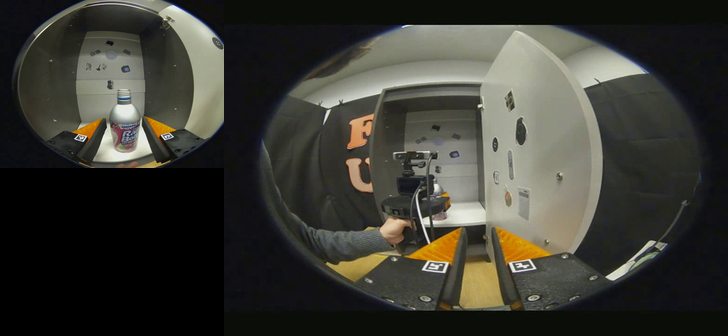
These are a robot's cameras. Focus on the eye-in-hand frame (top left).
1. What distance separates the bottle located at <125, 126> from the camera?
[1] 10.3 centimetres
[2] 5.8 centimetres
[1]
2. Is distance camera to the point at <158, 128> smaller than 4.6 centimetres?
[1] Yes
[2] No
[2]
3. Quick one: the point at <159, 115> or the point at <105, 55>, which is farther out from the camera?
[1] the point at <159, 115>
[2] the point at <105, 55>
[2]
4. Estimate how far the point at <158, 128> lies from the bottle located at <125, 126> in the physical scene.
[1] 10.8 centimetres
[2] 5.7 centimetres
[2]
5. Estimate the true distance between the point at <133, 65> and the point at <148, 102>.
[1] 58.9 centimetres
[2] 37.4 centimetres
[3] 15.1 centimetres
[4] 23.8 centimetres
[4]
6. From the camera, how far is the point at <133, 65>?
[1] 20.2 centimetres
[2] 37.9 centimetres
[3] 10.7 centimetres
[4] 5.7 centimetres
[2]
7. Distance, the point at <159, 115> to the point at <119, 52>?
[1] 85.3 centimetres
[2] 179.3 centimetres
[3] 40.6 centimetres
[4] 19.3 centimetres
[3]
